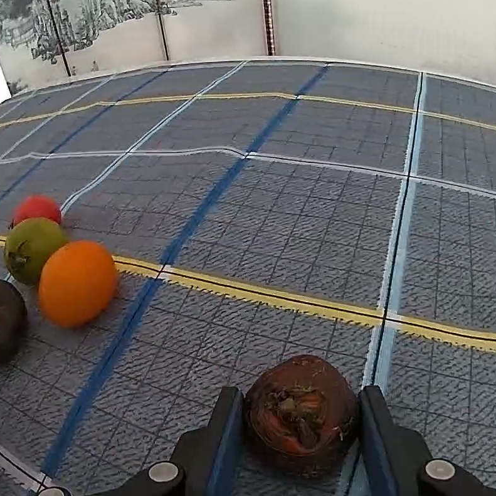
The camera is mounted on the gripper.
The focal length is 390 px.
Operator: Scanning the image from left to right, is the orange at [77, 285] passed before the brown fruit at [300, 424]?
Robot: yes
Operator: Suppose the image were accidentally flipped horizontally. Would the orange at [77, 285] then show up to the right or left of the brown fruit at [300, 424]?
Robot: right
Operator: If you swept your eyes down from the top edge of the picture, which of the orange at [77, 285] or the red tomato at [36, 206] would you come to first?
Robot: the red tomato
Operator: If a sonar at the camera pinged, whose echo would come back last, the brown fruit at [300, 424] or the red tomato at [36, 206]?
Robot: the red tomato
